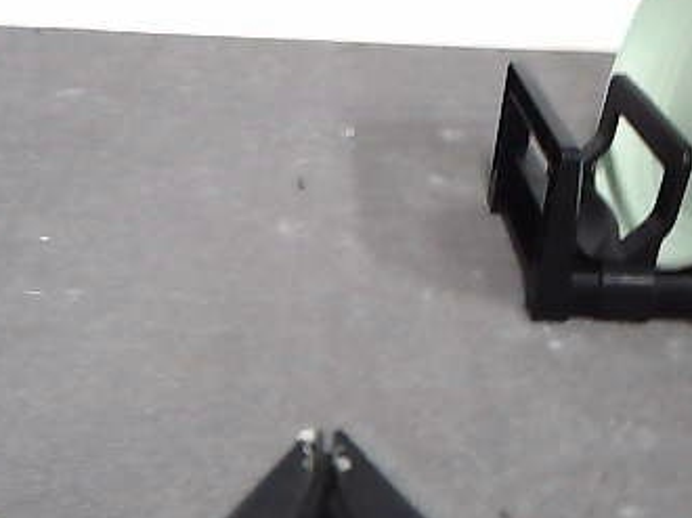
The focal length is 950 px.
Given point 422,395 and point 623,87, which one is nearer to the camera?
point 422,395

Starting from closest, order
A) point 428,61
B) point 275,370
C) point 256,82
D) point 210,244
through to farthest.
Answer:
1. point 275,370
2. point 210,244
3. point 256,82
4. point 428,61

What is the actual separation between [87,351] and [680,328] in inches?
9.85

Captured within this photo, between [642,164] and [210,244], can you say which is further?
[642,164]

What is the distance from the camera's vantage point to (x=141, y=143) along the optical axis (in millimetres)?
559

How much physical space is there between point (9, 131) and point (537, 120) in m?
0.317

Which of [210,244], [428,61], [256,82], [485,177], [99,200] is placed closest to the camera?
[210,244]

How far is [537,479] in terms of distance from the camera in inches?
12.74

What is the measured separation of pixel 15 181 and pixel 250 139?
0.141 meters

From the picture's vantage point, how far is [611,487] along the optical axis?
321 millimetres

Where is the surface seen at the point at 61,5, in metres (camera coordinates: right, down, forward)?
(-0.223, -0.199, 0.746)

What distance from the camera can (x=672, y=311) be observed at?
1.376 ft

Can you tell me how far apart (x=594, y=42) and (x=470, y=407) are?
1.671 ft

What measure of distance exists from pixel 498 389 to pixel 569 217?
0.262 feet

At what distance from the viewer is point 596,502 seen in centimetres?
31.5

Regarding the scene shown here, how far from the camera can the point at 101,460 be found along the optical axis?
31.6 centimetres

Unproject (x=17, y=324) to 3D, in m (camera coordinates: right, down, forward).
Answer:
(-0.133, 0.026, 0.384)

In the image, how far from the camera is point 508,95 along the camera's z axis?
0.487m

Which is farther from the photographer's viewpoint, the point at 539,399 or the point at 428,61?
the point at 428,61

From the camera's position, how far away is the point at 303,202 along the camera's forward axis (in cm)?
50.2

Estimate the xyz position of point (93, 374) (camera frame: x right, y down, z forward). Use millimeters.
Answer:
(-96, 44, 359)

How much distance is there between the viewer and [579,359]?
0.389 metres

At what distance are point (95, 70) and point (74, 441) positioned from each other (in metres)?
0.408
